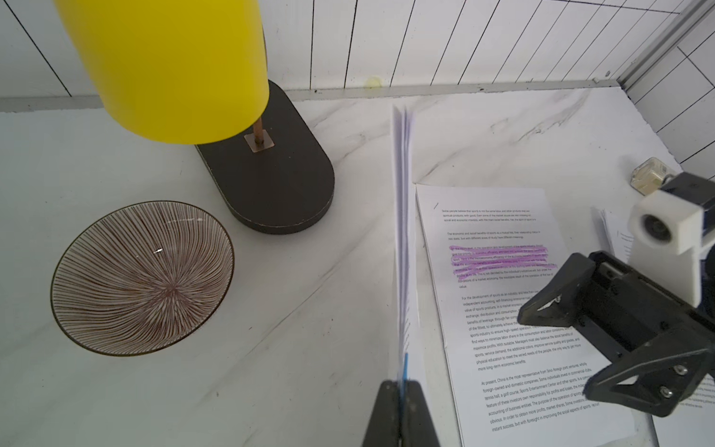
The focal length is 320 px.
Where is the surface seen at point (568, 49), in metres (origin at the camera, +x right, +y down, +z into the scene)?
(0.389, -0.301, 0.539)

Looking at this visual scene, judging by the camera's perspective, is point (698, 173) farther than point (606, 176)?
Yes

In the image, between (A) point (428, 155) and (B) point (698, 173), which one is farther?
(B) point (698, 173)

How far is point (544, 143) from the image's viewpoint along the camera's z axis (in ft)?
1.649

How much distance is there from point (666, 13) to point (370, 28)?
58.4 cm

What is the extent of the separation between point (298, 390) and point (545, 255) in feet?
1.103

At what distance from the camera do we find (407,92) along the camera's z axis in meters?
0.503

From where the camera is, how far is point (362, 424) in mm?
290

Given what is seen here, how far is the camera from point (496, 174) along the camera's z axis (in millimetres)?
451

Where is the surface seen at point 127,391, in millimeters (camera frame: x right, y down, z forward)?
(-177, 122, 278)

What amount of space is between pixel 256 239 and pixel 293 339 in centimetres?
10.3

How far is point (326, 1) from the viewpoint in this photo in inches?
14.86

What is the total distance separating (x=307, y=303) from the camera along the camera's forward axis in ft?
1.076

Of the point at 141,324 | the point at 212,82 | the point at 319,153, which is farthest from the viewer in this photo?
the point at 319,153

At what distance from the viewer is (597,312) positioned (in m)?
0.260

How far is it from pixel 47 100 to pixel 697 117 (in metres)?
1.031

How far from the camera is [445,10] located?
420 millimetres

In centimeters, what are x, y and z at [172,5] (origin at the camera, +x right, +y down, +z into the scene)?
(-6.9, -7.8, 12.9)

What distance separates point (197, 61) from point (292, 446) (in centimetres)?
27.1

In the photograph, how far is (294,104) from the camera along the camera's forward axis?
0.437 meters

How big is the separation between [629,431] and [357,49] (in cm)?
54.1

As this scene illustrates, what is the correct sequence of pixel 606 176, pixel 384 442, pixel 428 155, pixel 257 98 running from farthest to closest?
pixel 606 176, pixel 428 155, pixel 257 98, pixel 384 442

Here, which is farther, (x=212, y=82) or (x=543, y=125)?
(x=543, y=125)
